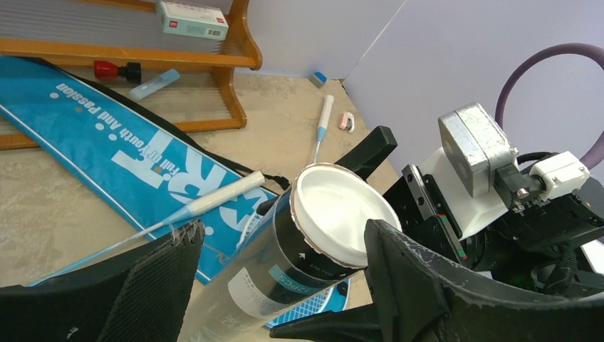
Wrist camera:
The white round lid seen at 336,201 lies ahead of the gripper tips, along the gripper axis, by 0.03 m.
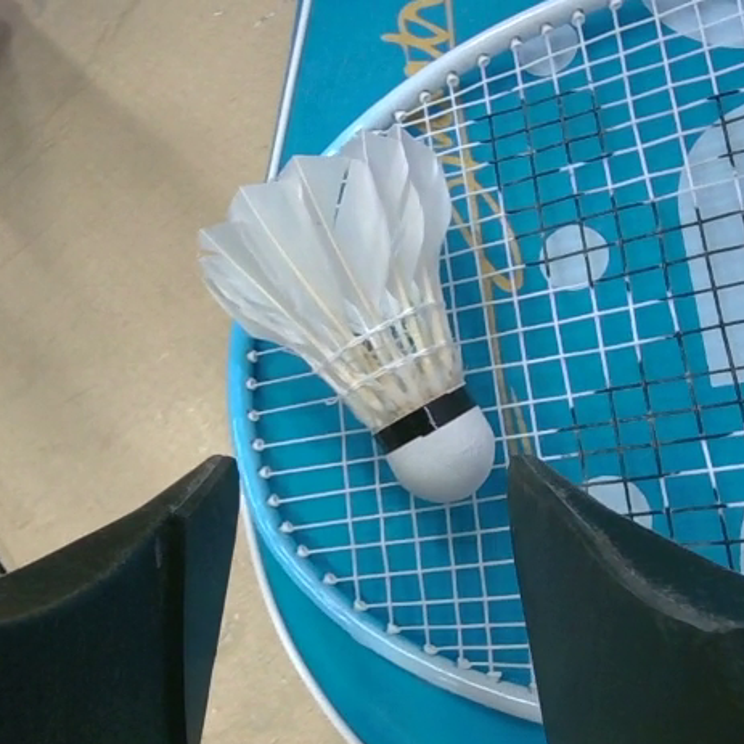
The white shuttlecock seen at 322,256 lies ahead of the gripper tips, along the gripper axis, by 0.04 m.
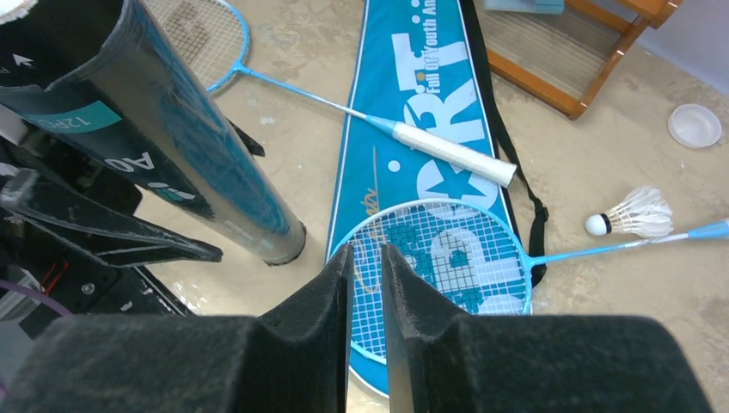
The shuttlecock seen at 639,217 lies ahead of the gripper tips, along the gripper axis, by 0.19 m.
